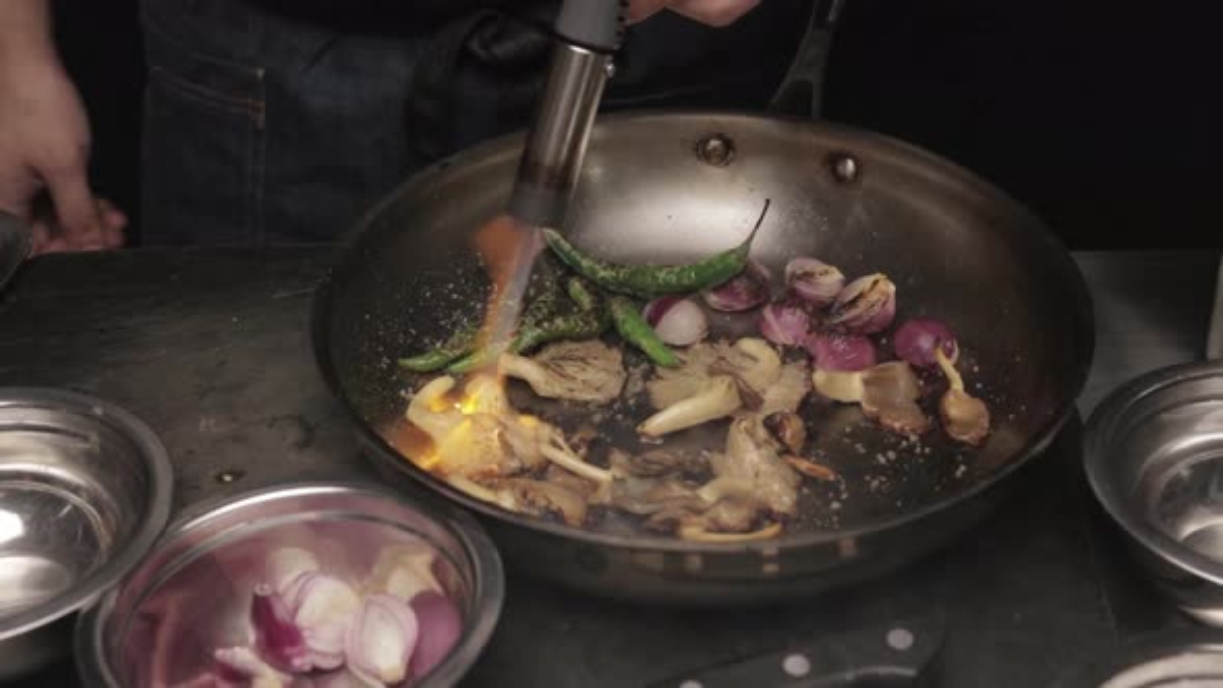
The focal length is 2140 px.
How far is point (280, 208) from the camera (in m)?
0.896
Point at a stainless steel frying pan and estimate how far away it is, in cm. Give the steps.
Position in the image: (699, 218)
Opposite edges: (320, 293), (1091, 355)
Size in the image = sqrt((1091 - 320)^2 + (355 - 293)^2) = 773 px
True size: about 27.9 cm
Depth = focal length * true size / size in the image = 2140 * 27.9 / 773 = 77.2 cm
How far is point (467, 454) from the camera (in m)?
0.704
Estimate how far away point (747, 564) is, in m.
0.619
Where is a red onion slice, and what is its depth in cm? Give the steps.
Position in the image: (434, 631)
Opposite edges: (423, 674), (442, 595)
Size in the image = sqrt((442 - 423)^2 + (674 - 595)^2) = 81 px
True size: about 2.4 cm
Depth = focal length * true size / size in the image = 2140 * 2.4 / 81 = 63.4 cm
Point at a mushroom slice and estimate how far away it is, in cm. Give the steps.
Position in the image: (716, 363)
Opposite edges: (647, 386), (780, 357)
Size in the image = sqrt((780 - 647)^2 + (386 - 357)^2) = 136 px
True size: about 4.8 cm
Depth = focal length * true size / size in the image = 2140 * 4.8 / 136 = 75.5 cm
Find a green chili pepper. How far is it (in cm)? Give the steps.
Position in the image: (656, 272)
Opposite edges: (552, 251), (747, 264)
Size in the image = sqrt((747 - 552)^2 + (264 - 251)^2) = 195 px
True size: about 7.2 cm
Depth = focal length * true size / size in the image = 2140 * 7.2 / 195 = 79.0 cm
